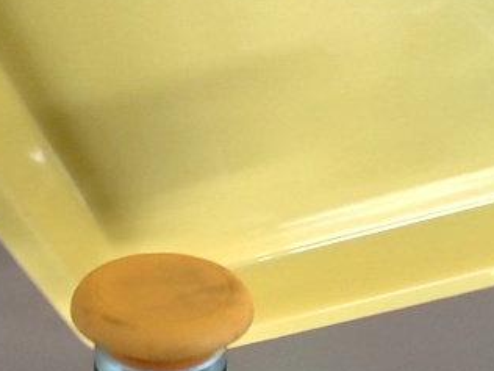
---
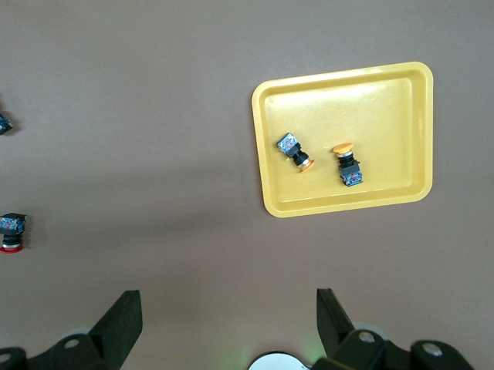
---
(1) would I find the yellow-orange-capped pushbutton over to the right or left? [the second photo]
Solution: right
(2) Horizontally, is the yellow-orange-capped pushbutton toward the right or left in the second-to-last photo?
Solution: left
